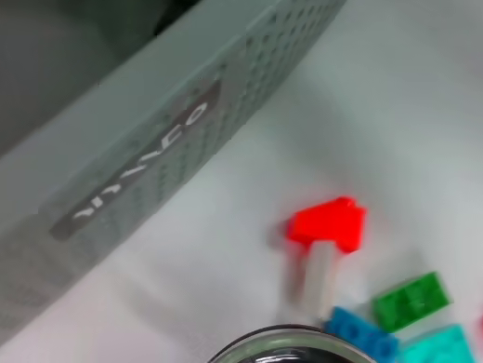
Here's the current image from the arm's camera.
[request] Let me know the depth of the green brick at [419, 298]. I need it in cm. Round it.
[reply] I'd say 25 cm.
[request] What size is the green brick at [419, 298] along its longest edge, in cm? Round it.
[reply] Maybe 3 cm.
